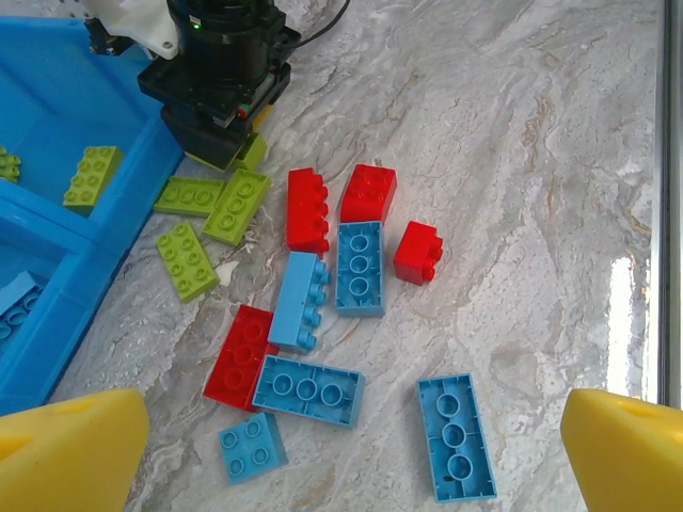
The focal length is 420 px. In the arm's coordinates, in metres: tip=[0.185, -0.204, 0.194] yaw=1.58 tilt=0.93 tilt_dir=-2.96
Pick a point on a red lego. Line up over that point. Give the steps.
Red lego: at (233, 379)
Where the gripper would land: (420, 446)
Error right in the image ≈ -0.116 m
Error up in the image ≈ 0.040 m
Image right, in the arm's axes = (cos(yaw), sin(yaw)) = (cos(1.58), sin(1.58)) = (-0.009, 1.000)
Image up, in the arm's axes = (-sin(yaw), cos(yaw)) = (-1.000, -0.009)
Move = error right · image right + error up · image up = -0.116 · (-0.009, 1.000) + 0.040 · (-1.000, -0.009) = (-0.039, -0.116) m
Goal = tip + move = (0.185, -0.204) + (-0.039, -0.116) = (0.146, -0.320) m
Distance to move = √((-0.039)² + (-0.116)²) = 0.122 m
Lined up before the move (within 0.02 m)? 0.122 ≥ 0.02, so no
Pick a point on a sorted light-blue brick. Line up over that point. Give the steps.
Sorted light-blue brick: at (456, 445)
Where the gripper would land: (420, 446)
Error right in the image ≈ 0.021 m
Error up in the image ≈ 0.000 m
Image right, in the arm's axes = (cos(yaw), sin(yaw)) = (cos(1.58), sin(1.58)) = (-0.009, 1.000)
Image up, in the arm's axes = (-sin(yaw), cos(yaw)) = (-1.000, -0.009)
Move = error right · image right + error up · image up = 0.021 · (-0.009, 1.000) + 0.000 · (-1.000, -0.009) = (0.000, 0.021) m
Goal = tip + move = (0.185, -0.204) + (0.000, 0.021) = (0.185, -0.183) m
Distance to move = √(0.000² + 0.021²) = 0.021 m
Lined up before the move (within 0.02 m)? 0.021 ≥ 0.02, so no
